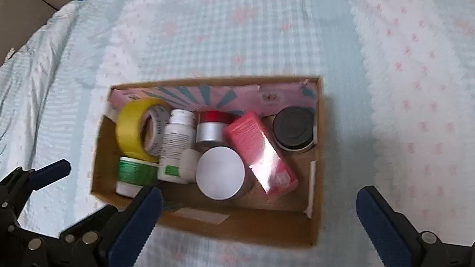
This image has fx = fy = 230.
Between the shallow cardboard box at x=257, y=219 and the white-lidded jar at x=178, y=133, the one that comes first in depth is the shallow cardboard box.
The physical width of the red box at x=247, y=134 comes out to 1.5 in.
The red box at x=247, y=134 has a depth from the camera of 10.6 in.
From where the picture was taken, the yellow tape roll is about 10.5 in away.
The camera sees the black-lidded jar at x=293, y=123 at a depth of 10.2 in.
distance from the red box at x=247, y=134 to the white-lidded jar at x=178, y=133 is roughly 3.9 in
